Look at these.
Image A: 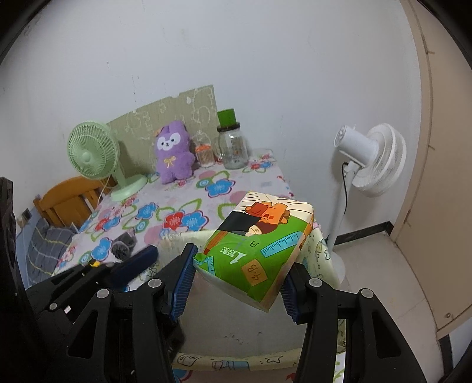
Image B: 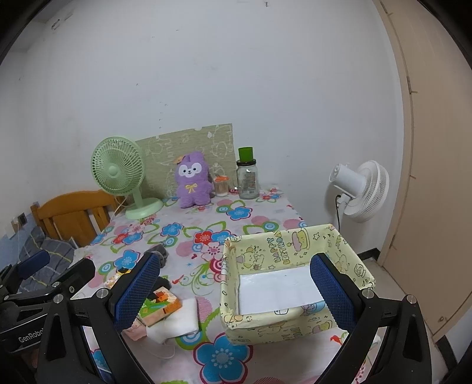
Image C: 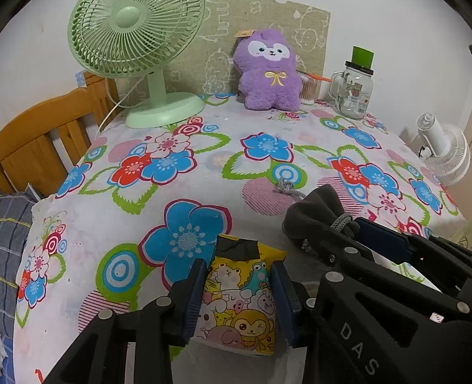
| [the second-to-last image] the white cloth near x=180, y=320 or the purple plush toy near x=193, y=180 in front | The white cloth |
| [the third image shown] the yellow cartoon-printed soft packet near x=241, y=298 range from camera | 9.9 cm |
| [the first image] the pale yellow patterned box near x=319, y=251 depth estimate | 16.9 cm |
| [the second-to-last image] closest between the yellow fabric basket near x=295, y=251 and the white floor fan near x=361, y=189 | The yellow fabric basket |
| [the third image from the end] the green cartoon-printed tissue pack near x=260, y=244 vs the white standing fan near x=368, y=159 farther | The white standing fan |
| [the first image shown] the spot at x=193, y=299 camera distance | 23.6 cm |
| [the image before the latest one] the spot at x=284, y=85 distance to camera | 63.7 cm |
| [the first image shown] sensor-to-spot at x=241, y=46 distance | 45.5 cm |
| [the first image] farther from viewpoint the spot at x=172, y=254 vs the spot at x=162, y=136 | The spot at x=162, y=136 |
